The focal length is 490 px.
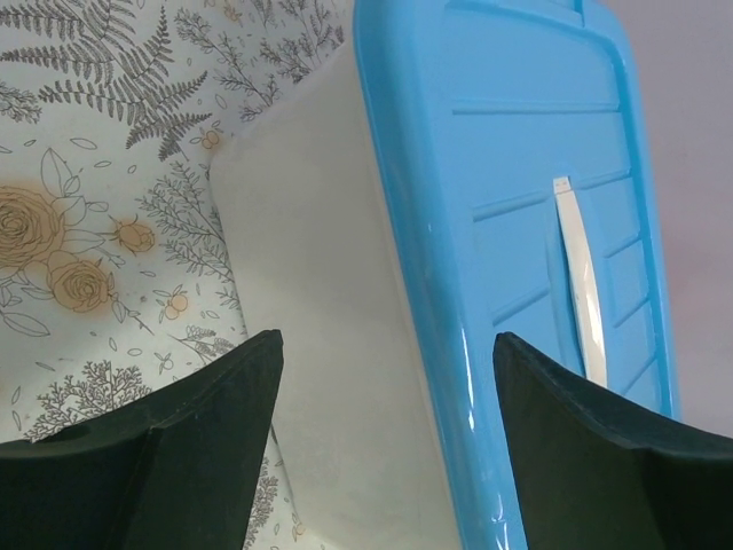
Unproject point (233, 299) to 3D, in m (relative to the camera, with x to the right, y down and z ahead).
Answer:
(-0.085, 0.016, 0.322)

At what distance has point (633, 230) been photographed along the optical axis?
0.299 metres

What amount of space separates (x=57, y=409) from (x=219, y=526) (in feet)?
0.652

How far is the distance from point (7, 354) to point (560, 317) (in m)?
0.264

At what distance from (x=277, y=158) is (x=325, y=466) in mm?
174

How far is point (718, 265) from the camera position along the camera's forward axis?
0.542 metres

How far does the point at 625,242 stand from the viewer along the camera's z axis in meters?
0.291

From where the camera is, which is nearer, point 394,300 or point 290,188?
point 394,300

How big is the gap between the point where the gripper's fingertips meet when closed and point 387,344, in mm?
59

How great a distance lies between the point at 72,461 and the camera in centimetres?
5.6

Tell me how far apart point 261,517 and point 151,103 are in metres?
0.266

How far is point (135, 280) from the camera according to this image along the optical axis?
0.932 feet

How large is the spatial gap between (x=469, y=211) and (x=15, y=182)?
0.224 metres

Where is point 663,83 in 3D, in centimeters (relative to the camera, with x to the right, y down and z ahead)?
(29.9, -19.3, 47.5)

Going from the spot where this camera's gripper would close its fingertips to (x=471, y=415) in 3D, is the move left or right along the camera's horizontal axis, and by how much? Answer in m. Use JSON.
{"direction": "right", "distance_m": 0.031}

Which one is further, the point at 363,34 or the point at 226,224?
the point at 226,224

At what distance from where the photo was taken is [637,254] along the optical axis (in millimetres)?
299

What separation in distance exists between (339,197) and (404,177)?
1.94 inches

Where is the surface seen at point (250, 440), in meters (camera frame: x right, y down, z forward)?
(-0.028, 0.040, 0.120)

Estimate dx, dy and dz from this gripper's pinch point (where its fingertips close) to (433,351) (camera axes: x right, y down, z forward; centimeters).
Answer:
(1.7, 0.7, 2.7)

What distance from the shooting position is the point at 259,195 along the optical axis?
27.1 centimetres

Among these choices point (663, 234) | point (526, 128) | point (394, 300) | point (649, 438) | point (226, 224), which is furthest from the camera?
point (663, 234)

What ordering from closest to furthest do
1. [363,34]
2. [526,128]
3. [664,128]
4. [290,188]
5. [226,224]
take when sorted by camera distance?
1. [363,34]
2. [526,128]
3. [290,188]
4. [226,224]
5. [664,128]

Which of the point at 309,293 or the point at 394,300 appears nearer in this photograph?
the point at 394,300

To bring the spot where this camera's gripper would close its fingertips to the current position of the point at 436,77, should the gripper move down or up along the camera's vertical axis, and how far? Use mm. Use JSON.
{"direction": "up", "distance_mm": 92}

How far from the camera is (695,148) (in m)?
0.491

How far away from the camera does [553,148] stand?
0.784 ft
